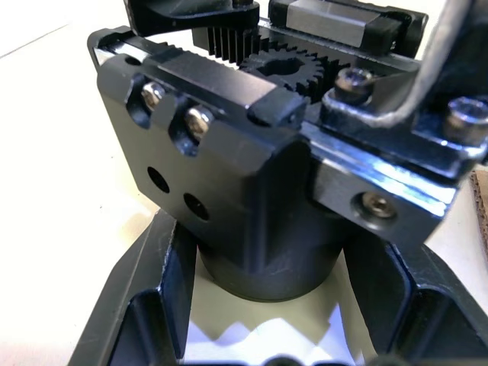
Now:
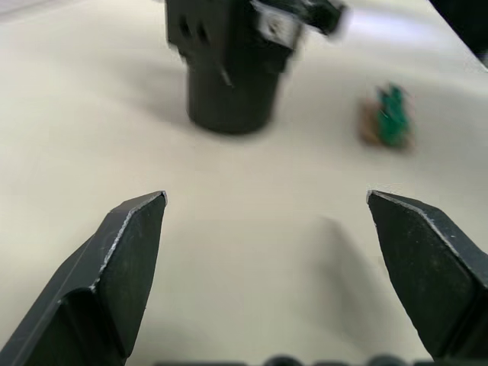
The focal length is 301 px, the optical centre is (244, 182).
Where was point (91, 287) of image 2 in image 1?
on the gripper
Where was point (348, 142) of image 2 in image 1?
[484, 269]
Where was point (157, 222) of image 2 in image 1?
on the gripper
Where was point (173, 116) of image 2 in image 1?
hidden
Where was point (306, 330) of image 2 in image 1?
out of view
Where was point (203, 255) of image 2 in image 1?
out of view
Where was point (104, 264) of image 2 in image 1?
on the gripper
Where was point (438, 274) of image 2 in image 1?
on the gripper
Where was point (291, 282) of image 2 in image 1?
out of view
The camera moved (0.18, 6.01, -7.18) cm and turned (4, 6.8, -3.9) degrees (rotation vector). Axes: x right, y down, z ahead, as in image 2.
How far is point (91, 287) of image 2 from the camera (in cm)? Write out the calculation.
Match in image 1: it moves with the camera, so can't triangulate
Depth ≈ 5.6 cm
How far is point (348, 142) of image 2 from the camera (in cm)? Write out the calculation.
Match in image 1: (484, 269)
Lens distortion: too large to triangulate
Depth ≈ 16.8 cm
